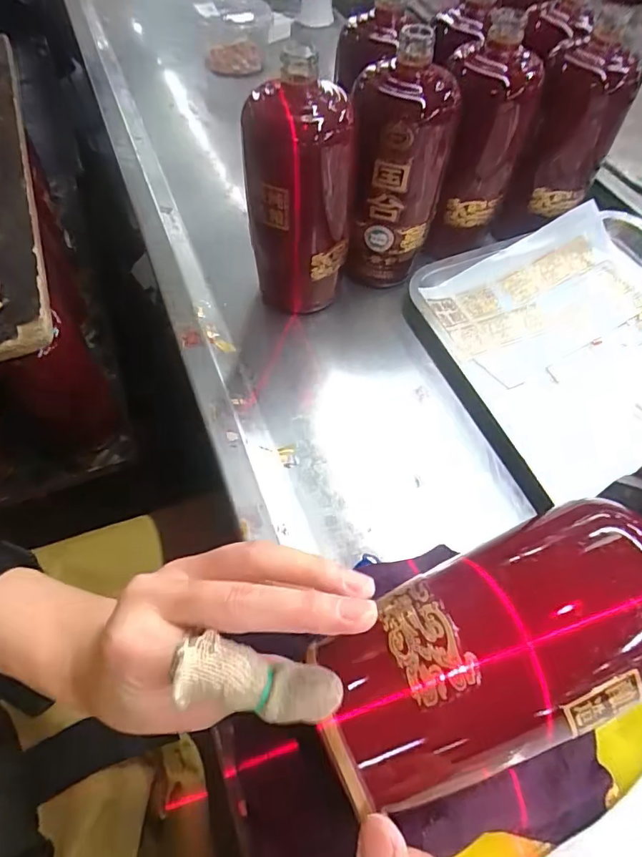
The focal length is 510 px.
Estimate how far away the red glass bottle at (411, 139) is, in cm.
42.0
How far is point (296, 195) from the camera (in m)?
0.37
